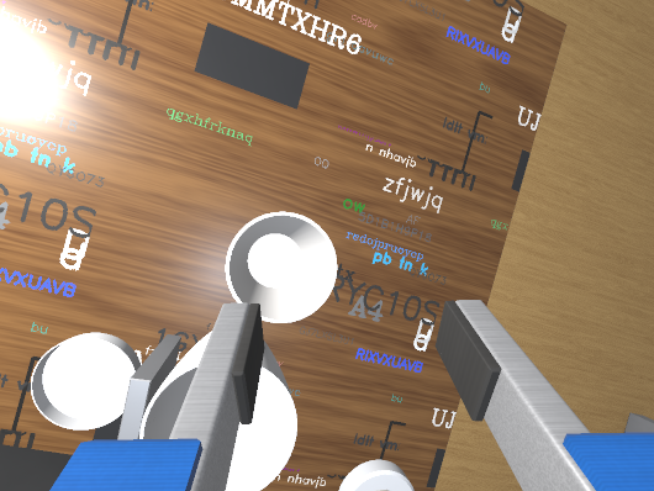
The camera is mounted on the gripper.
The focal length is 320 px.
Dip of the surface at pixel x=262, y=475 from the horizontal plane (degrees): 87
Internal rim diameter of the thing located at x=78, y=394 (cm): 8
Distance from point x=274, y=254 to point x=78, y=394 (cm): 23
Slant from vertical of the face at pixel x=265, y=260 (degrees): 90
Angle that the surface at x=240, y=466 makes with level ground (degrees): 86
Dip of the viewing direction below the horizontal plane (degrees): 76
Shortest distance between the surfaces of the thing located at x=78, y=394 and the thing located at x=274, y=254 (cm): 13
